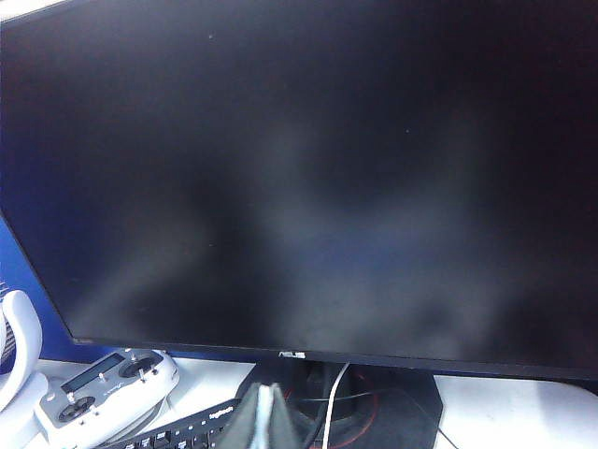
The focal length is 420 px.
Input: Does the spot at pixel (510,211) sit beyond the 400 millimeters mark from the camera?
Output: No
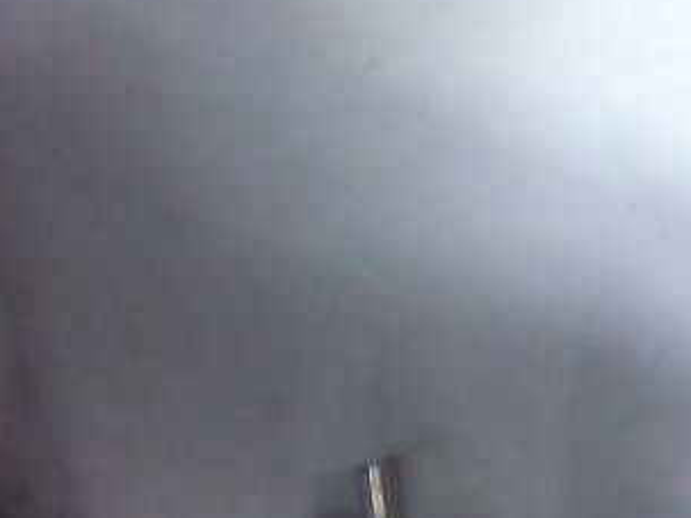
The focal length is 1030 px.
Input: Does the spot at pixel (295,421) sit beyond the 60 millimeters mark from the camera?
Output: Yes
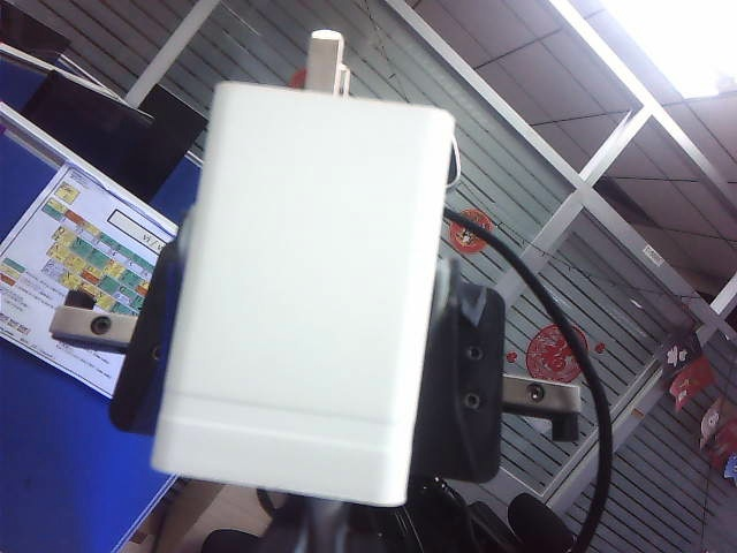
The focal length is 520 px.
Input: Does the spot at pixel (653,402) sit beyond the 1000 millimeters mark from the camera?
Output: Yes
